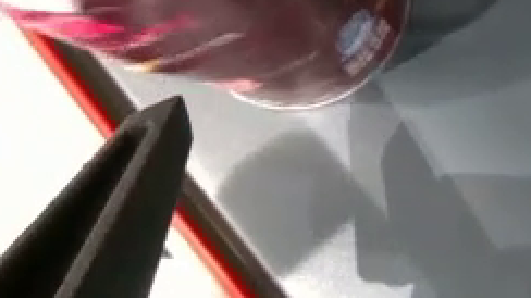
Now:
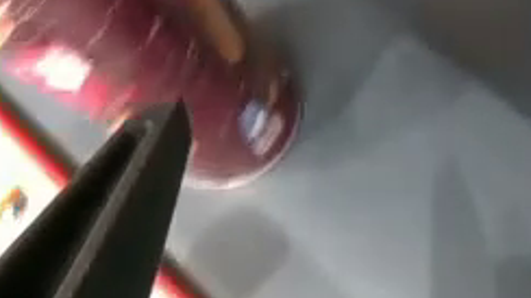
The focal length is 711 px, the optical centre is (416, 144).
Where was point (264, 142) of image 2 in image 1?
[361, 59]
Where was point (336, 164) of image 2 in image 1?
[453, 96]
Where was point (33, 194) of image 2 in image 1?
[36, 70]
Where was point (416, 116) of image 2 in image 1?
out of view
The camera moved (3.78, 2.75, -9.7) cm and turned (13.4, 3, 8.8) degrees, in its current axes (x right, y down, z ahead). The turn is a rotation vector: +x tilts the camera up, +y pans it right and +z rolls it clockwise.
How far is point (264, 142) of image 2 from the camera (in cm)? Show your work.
In image 1: (361, 59)
Lens distortion: small
Corrected for the turn = (361, 59) rotated by (-13.4, -3, -8.8) degrees = (324, 238)
Disparity in y = 238 - 142 = 96 px
Pixels from centre = 238 - 144 = 94 px
Depth = (focal length · move down - pixels from centre · move ahead) / disparity = (711 · 2.75 - 94 · (-9.7)) / 96 = (1955.25 - (-911.8)) / 96 = 2867.05 / 96 = 29.9 cm
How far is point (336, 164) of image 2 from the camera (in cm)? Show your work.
In image 1: (453, 96)
Lens distortion: small
Corrected for the turn = (453, 96) rotated by (-13.4, -3, -8.8) degrees = (421, 260)
Disparity in y = 260 - 164 = 96 px
Pixels from centre = 260 - 144 = 116 px
Depth = (focal length · move down - pixels from centre · move ahead) / disparity = (711 · 2.75 - 116 · (-9.7)) / 96 = (1955.25 - (-1125.2)) / 96 = 3080.45 / 96 = 32.1 cm
